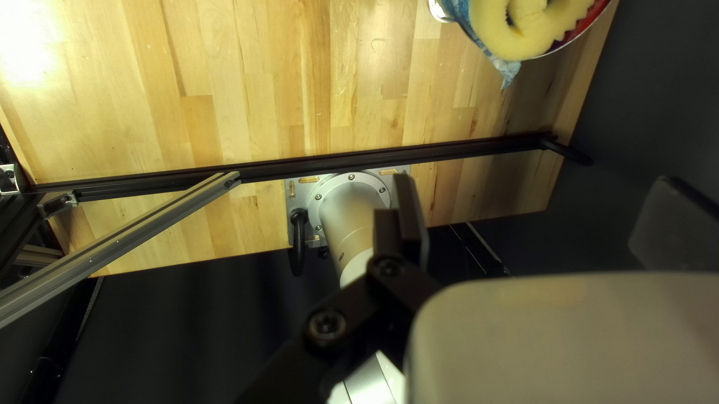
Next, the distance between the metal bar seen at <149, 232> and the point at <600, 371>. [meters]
0.439 meters
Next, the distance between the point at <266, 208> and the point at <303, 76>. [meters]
0.196 meters
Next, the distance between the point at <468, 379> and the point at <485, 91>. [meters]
0.554 meters
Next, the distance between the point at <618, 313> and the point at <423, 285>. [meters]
0.039 meters
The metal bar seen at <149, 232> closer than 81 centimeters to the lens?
Yes
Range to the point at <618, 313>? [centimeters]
7.1 centimeters
